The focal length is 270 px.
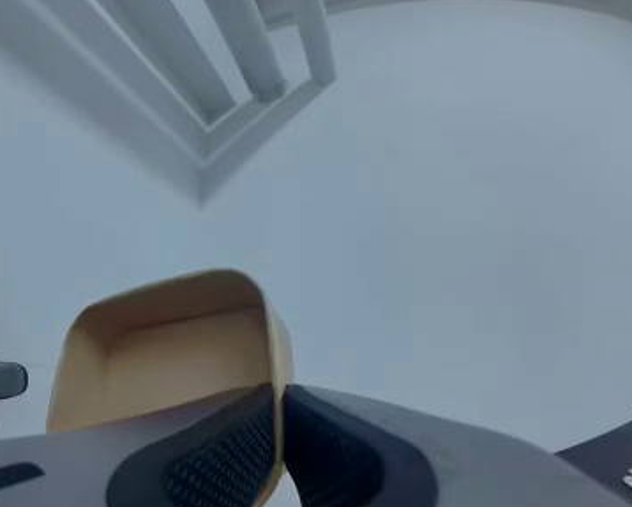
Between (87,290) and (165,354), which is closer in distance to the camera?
(165,354)

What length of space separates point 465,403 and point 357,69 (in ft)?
3.888

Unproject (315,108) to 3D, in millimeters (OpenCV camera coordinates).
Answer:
(8, -548, 939)

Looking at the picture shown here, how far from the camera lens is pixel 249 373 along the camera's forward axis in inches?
5.41

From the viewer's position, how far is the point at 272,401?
0.322ft

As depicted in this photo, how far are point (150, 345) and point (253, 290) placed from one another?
3.41 inches

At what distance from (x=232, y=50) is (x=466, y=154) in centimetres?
86.1

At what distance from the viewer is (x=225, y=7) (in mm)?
615

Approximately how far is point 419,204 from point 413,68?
0.603 m

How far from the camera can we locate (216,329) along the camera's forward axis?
148 mm

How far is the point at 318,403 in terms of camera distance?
0.302 feet

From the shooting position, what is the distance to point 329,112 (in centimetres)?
92.1

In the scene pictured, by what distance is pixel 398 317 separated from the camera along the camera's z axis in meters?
0.688

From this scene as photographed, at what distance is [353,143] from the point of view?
86.2cm

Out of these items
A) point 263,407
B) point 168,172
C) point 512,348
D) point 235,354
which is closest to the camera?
point 263,407

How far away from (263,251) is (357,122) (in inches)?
21.80

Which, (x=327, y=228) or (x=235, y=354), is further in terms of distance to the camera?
(x=327, y=228)

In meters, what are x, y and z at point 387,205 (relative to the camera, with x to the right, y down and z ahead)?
(0.212, -0.139, 0.779)

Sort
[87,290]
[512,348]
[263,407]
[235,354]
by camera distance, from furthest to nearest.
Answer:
[512,348], [87,290], [235,354], [263,407]

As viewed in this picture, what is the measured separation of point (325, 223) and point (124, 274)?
1.872ft

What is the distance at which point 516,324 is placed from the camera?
62.0 cm

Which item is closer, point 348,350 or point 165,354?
point 165,354

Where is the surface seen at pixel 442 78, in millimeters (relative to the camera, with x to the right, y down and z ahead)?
(494, -649, 873)
